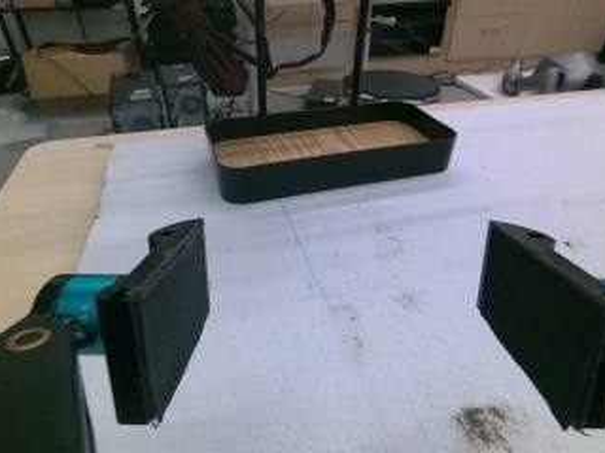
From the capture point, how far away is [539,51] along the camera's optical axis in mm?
2960

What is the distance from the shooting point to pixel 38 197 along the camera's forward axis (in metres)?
0.34

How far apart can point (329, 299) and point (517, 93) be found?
260.8 cm

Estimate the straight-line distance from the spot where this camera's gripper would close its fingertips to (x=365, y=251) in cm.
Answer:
15.0

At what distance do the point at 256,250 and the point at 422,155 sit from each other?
16.1 cm

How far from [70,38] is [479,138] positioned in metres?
2.86

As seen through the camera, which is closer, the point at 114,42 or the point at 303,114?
the point at 303,114

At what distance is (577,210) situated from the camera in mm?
303

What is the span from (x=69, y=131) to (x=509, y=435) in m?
2.32

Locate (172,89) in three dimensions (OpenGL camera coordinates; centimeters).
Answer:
(-48.1, 51.0, -151.7)

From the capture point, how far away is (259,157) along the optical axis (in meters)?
0.34

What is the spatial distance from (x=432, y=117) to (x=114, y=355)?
0.35 m

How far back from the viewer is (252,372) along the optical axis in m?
0.19

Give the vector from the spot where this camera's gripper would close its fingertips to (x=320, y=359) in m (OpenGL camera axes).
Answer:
(-0.002, -0.056, -0.081)

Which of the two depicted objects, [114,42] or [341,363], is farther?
[114,42]

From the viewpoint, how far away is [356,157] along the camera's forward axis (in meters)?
0.31

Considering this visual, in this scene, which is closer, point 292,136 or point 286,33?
point 292,136

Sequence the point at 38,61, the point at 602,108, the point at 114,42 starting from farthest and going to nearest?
the point at 114,42, the point at 38,61, the point at 602,108

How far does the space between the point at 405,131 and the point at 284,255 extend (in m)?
0.20

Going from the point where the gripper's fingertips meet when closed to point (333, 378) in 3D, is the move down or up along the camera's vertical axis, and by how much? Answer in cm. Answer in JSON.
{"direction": "down", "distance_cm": 6.2}

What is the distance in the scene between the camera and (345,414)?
17.1 cm

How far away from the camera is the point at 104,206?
0.30 m

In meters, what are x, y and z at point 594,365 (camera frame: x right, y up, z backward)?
(0.049, -0.023, -0.068)

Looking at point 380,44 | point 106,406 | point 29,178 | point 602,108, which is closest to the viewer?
point 106,406

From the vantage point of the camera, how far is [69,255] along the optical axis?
0.902 feet

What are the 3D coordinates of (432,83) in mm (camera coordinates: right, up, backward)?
(411, 453, -1292)

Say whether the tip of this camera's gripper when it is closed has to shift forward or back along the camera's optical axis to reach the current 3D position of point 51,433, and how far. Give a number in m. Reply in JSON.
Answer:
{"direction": "back", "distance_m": 0.068}
